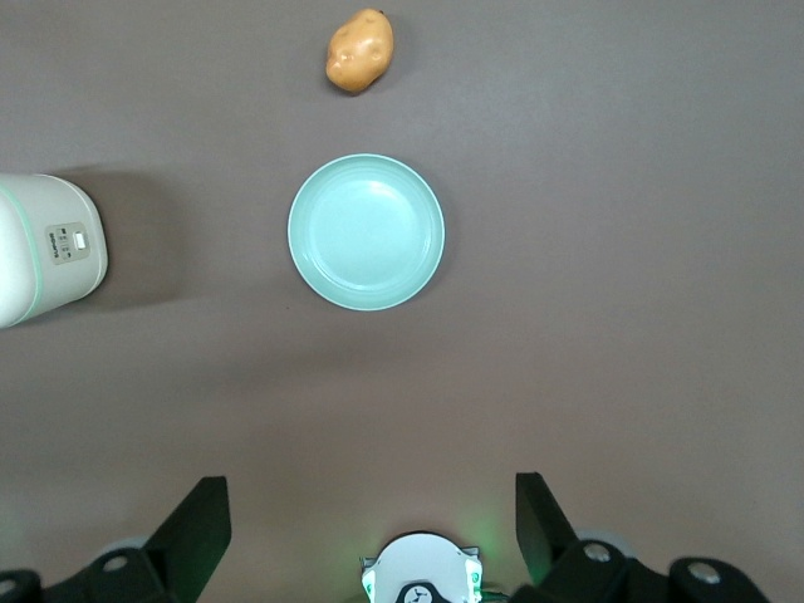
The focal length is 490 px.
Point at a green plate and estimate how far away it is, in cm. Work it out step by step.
Pixel: (367, 220)
Opposite edges: (288, 232), (444, 232)
Size in pixels = 444 − 288 = 156 px
Real size ≈ 19.8 cm
Depth = focal length × real size / size in pixels = 490 × 19.8 / 156 = 62.2 cm
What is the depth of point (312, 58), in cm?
58.5
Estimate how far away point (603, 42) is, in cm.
58.3
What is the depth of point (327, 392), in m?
0.693
